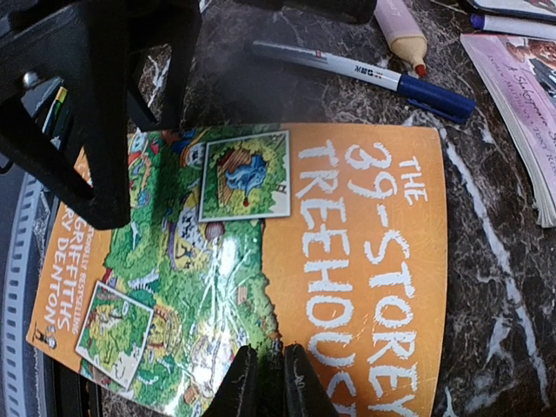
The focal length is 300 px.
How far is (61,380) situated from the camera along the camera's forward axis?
13.8 cm

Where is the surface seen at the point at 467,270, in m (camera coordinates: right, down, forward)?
(0.085, 0.026, 0.107)

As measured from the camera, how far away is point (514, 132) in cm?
10.8

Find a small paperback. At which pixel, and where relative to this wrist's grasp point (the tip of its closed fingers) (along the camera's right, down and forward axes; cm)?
(520, 104), offset (12.8, -10.5, 1.4)

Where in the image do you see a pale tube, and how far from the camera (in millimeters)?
[400,30], 139 millimeters

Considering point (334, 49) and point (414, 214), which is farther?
point (334, 49)

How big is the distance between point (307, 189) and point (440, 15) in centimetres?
16.9

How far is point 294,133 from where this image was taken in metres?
0.124

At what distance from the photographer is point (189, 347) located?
0.341ft

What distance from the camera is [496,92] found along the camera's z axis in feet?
0.388

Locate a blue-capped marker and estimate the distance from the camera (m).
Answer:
[364, 69], 0.139 m

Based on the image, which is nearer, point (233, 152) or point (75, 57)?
point (75, 57)

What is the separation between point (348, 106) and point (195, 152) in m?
0.082

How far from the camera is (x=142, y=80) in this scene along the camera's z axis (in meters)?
0.202

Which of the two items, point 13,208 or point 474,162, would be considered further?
point 13,208

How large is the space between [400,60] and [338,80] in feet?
0.134

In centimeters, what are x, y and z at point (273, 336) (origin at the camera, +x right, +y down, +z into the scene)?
(0.1, 4.5, 9.9)

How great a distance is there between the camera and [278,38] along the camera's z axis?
0.584 feet

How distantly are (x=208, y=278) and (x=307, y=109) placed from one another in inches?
3.95

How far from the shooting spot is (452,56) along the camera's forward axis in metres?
0.140
